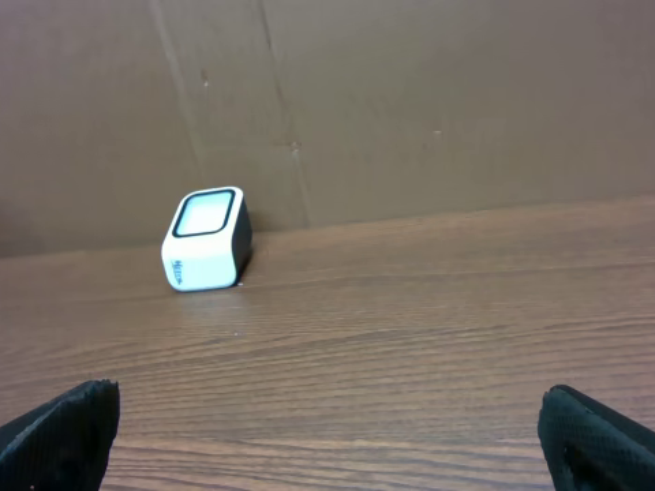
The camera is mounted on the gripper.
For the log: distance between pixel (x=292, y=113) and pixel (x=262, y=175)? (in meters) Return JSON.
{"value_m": 0.100}

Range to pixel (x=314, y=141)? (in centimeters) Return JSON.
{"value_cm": 60.0}

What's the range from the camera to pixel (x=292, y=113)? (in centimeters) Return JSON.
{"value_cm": 58.7}

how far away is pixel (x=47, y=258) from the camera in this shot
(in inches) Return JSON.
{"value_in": 29.1}

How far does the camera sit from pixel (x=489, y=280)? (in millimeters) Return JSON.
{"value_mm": 446}

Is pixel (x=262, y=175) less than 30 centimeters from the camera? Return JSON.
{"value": false}

